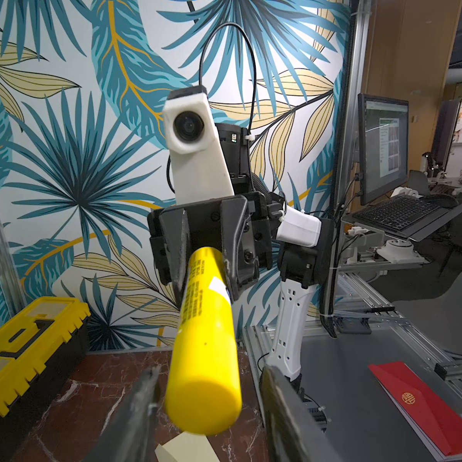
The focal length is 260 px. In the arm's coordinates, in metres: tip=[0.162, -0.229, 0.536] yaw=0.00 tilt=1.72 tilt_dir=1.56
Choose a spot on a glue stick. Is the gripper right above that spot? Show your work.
Glue stick: at (202, 384)
Spot straight below the gripper: (209, 376)
Error right in the picture ≈ -0.002 m
Error up in the picture ≈ -0.013 m
Picture right, in the arm's axes = (cos(yaw), sin(yaw)) = (cos(0.00), sin(0.00)) = (1.000, 0.000)
Picture up, in the arm's axes = (-sin(yaw), cos(yaw)) = (0.000, 1.000)
Move = error right × picture right + error up × picture up = -0.002 × (1.000, 0.000) + (-0.013) × (0.000, 1.000) = (-0.002, -0.013) m
Goal = tip + move = (0.162, -0.229) + (-0.002, -0.013) = (0.160, -0.242) m
Distance to move = √((-0.002)² + (-0.013)²) = 0.013 m
Lined up (within 0.02 m)? 0.013 < 0.02, so yes
